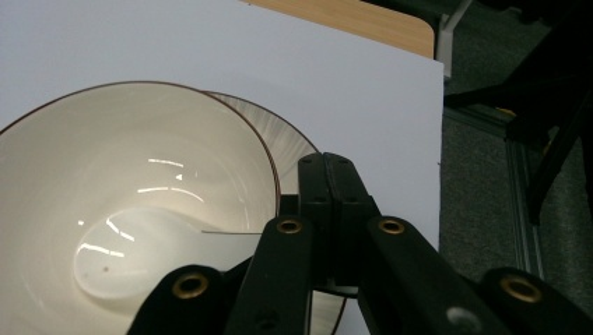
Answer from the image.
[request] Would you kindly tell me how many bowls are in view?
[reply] There is one bowl.
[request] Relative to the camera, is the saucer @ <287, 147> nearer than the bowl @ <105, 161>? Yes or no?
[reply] No
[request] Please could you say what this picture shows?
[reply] It shows a black gripper above tableware on a white surface, seen from close up.
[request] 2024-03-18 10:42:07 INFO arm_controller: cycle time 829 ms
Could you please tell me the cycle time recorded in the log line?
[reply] 829 ms
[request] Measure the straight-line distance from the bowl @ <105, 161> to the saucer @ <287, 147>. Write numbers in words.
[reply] Ten centimetres
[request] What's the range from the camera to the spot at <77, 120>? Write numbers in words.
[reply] Thirteen centimetres
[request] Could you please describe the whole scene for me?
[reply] A shiny cream bowl with a dark rim rests on a patterned plate, and a pale spoon lies in the bowl. A black gripper reaches in from the bottom of the view, over a white surface. Beyond the surface there is a light wooden edge and a dark grey floor.
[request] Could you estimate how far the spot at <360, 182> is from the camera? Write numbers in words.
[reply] Nine centimetres
